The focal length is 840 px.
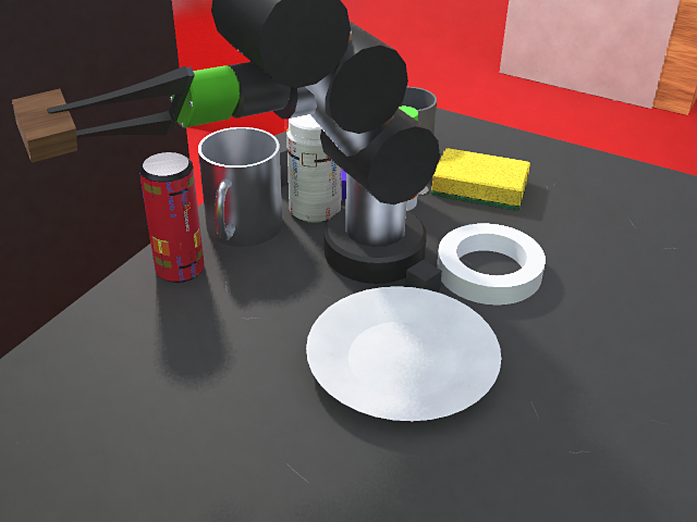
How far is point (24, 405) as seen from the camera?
0.758m

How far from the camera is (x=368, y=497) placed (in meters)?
0.684

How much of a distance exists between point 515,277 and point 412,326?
0.411 ft

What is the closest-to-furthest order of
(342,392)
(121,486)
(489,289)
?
(121,486), (342,392), (489,289)

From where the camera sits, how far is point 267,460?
0.712m

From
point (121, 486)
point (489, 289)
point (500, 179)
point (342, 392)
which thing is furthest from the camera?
point (500, 179)

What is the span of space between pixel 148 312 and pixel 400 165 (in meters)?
0.297

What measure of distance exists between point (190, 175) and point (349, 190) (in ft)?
0.541

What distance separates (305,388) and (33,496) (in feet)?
0.812

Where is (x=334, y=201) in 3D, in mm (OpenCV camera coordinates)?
(-16, -69, 982)

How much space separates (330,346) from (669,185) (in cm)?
53.2

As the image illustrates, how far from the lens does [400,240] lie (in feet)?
2.978

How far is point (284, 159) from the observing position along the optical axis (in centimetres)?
103.5

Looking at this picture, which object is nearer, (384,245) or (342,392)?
(342,392)

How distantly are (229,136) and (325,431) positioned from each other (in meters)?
0.385

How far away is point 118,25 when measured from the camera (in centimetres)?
130.5

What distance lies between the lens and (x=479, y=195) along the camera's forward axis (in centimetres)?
102.3

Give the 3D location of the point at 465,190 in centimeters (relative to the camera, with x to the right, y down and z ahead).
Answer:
(14.3, -8.6, 102.5)

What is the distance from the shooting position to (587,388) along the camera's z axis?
0.785m

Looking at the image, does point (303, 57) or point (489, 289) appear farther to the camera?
point (489, 289)

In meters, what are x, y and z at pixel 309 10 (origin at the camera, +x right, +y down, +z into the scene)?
(-0.031, -0.203, 0.678)

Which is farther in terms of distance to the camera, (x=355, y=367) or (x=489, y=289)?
(x=489, y=289)

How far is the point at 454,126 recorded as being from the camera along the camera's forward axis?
118.9cm
